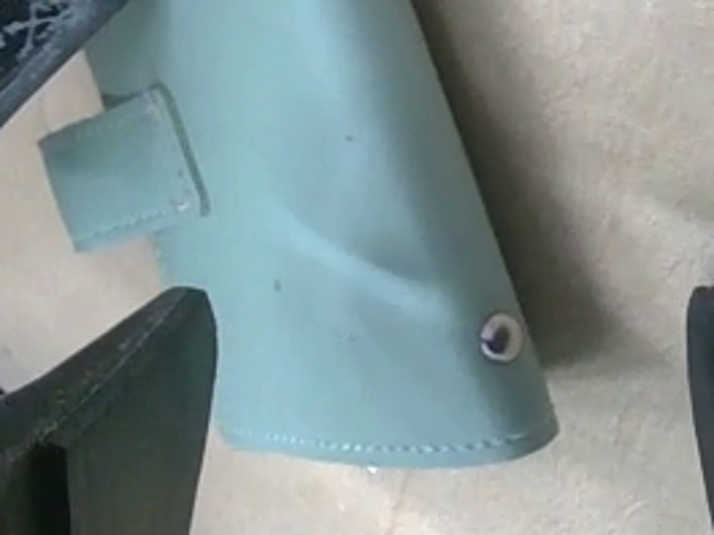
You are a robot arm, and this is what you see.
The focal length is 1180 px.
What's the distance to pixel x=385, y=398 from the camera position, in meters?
~0.170 meters
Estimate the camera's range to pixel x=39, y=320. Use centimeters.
~34.1 centimeters
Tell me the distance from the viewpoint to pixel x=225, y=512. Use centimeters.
~30.2 centimeters
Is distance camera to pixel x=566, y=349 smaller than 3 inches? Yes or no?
no
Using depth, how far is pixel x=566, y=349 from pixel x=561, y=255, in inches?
~0.6 inches
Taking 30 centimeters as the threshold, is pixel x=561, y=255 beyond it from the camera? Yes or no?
no
